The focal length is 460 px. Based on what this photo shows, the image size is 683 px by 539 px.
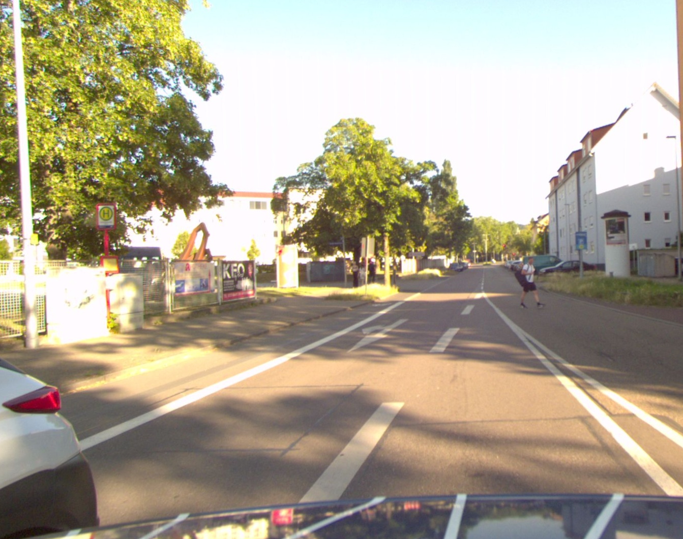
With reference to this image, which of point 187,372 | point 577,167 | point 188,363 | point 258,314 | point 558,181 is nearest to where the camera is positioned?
point 187,372

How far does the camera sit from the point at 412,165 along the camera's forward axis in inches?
963

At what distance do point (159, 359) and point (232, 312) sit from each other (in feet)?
27.4

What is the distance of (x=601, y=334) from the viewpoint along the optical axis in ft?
30.9

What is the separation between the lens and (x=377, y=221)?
27929 mm

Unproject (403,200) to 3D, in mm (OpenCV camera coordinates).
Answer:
(3779, -4023, 26875)

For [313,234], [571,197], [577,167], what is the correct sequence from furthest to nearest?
1. [571,197]
2. [577,167]
3. [313,234]

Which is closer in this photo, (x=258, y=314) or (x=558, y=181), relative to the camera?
(x=258, y=314)

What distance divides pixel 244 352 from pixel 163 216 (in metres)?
9.91

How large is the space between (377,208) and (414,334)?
1873 cm

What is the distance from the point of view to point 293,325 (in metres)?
14.1

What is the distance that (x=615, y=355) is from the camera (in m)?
7.19

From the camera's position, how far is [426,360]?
802 cm

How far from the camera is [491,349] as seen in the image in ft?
27.8

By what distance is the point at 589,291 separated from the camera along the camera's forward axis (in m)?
17.3

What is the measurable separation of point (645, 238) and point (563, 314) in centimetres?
3644

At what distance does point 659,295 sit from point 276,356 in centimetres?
1162

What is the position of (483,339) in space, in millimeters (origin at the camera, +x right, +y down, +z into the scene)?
(3038, 1506, 9466)

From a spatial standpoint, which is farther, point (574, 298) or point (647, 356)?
point (574, 298)

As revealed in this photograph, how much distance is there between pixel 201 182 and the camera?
16.3 meters

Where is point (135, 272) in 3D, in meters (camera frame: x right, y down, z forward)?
(-5.16, 0.06, 14.12)

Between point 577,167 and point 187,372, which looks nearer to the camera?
point 187,372

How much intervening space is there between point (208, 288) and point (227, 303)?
1177 millimetres
